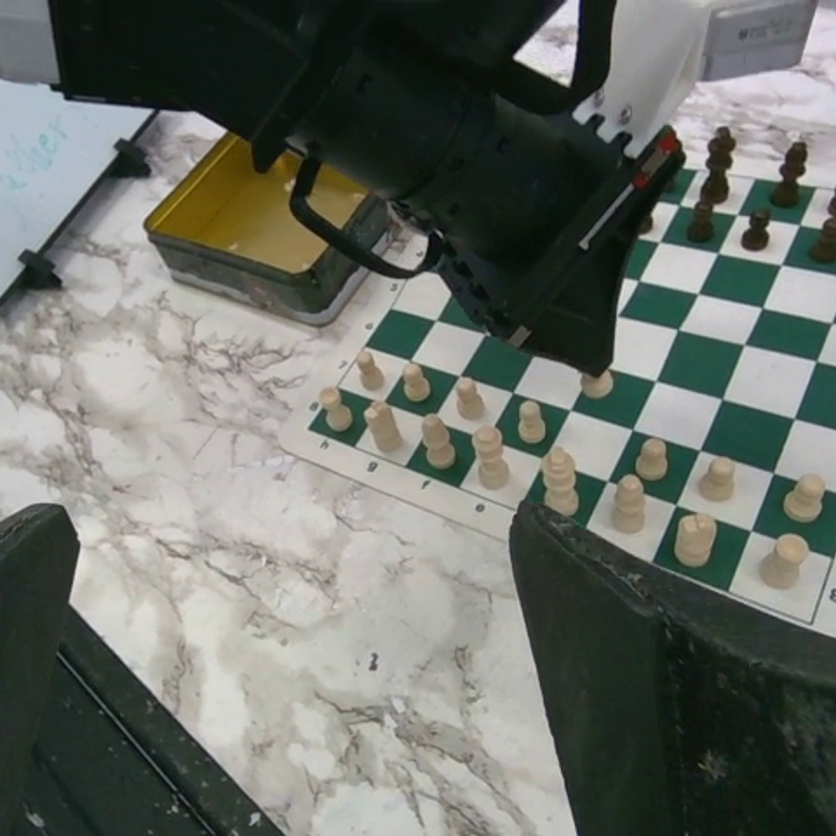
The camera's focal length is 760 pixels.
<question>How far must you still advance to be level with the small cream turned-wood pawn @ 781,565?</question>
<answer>3.6 in</answer>
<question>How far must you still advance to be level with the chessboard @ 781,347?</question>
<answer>9.1 in</answer>
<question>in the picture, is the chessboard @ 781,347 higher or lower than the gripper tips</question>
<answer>higher</answer>
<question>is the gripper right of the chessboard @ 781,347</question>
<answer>nope</answer>
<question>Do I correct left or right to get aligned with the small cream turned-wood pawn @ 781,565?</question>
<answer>right</answer>
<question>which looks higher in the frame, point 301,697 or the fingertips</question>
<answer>the fingertips</answer>
